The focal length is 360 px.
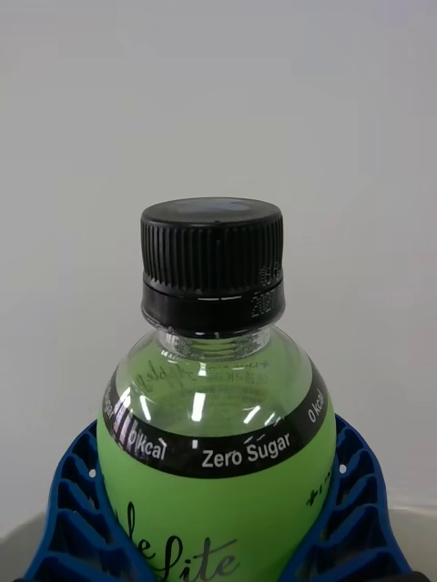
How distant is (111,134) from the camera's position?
0.276m

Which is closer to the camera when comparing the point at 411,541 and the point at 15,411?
the point at 411,541

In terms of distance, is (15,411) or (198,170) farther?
(15,411)

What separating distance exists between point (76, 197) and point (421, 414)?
0.312 meters

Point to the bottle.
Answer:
(214, 456)

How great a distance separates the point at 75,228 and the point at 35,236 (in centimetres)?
3.6

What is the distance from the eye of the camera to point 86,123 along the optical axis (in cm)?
27.7

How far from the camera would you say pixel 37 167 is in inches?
11.32

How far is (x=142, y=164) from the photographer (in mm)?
276

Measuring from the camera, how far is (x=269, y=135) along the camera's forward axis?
0.260 m

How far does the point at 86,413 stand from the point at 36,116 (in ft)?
0.828

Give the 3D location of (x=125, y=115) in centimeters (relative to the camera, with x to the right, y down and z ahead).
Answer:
(-7.1, -13.5, 27.2)

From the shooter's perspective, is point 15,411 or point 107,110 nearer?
point 107,110

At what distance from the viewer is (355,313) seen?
0.264 m

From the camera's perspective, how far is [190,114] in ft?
0.872

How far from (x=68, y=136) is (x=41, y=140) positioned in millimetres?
24

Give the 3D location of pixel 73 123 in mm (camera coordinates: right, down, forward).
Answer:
(-113, -132, 278)

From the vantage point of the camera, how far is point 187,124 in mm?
267
